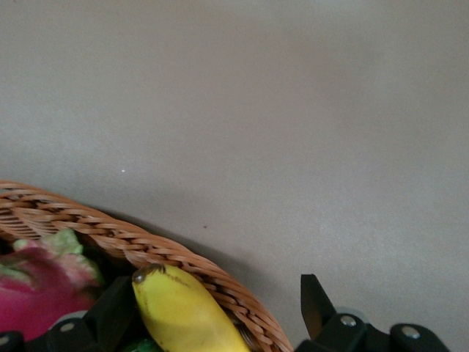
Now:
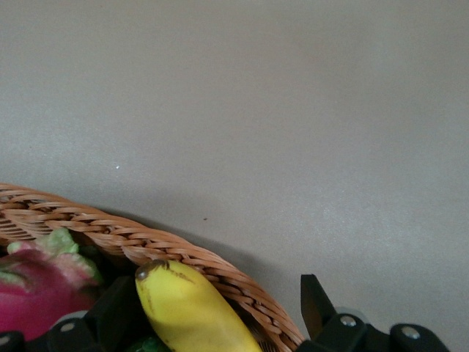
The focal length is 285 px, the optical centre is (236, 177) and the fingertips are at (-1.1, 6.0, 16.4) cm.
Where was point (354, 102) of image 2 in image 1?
[356, 121]
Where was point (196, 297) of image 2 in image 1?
[191, 300]
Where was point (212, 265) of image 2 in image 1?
[211, 273]
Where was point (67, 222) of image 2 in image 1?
[73, 223]
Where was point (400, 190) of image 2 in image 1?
[396, 211]
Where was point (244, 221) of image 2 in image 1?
[243, 232]
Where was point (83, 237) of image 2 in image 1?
[87, 239]
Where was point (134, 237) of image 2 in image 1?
[137, 242]
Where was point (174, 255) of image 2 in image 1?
[174, 262]
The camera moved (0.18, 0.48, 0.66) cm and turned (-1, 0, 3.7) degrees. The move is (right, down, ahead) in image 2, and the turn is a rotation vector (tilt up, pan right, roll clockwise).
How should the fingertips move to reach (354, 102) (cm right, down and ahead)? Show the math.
Same point in image 1: (356, 121)
Lens distortion: small
Corrected for the turn = (356, 121) rotated by (1, 0, -3.7) degrees = (352, 108)
Shift in y = 108 − 102 = 6 px, too small to triangulate
Depth by eye ≈ 24.3 cm
Right of the camera = (x − centre x) × depth / focal length = (354 − 236) × 24.3 / 285 = 10.1 cm
Down from the camera = (y − centre y) × depth / focal length = (102 − 177) × 24.3 / 285 = -6.4 cm
Offset = (right, down, depth) − fingertips = (10.1, -6.4, 24.3) − (-1.1, 6.0, 16.4) = (11.2, -12.4, 7.9) cm
Would the fingertips close on that exact spot? no
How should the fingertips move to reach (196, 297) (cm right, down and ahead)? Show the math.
Same point in image 1: (191, 300)
Lens distortion: small
Corrected for the turn = (191, 300) rotated by (1, 0, -3.7) degrees = (199, 297)
Shift in x = 199 − 196 = 3 px, too small to triangulate
Depth by eye ≈ 13.4 cm
Right of the camera = (x − centre x) × depth / focal length = (196 − 236) × 13.4 / 285 = -1.9 cm
Down from the camera = (y − centre y) × depth / focal length = (297 − 177) × 13.4 / 285 = 5.6 cm
Offset = (right, down, depth) − fingertips = (-1.9, 5.6, 13.4) − (-1.1, 6.0, 16.4) = (-0.8, -0.4, -3.0) cm
Would the fingertips close on that exact spot? maybe
